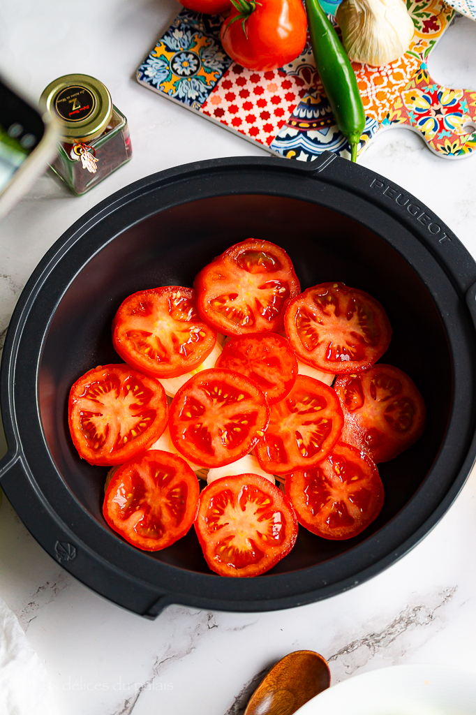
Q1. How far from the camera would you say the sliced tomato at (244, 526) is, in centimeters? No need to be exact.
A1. Roughly 49 cm

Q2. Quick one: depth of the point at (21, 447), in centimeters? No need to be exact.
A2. Roughly 46 cm

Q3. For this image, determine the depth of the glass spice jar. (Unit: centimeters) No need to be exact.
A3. Roughly 52 cm

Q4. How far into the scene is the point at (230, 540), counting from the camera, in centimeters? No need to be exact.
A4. Roughly 49 cm

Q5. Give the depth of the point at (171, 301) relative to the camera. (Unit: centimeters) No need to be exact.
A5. Roughly 53 cm

